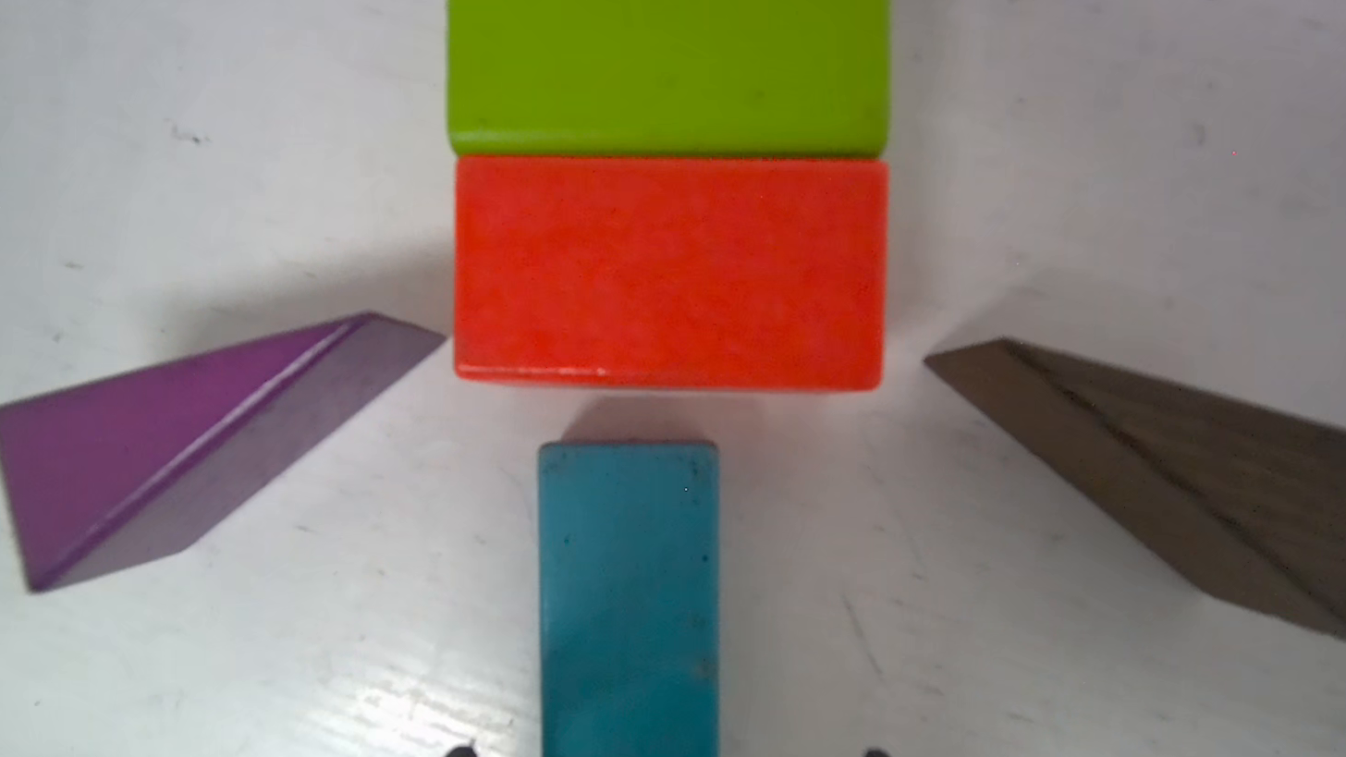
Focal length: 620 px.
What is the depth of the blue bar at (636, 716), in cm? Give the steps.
Actual size ≈ 2.9 cm
Endpoints: (541, 717), (718, 716)
Apparent size = √((718 − 541)² + (717 − 716)²) = 177 px
Depth = focal length × actual size ÷ apparent size = 620 × 2.9 ÷ 177 = 10.2 cm
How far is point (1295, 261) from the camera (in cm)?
11.3
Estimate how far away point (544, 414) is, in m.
0.117
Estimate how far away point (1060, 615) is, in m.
0.115
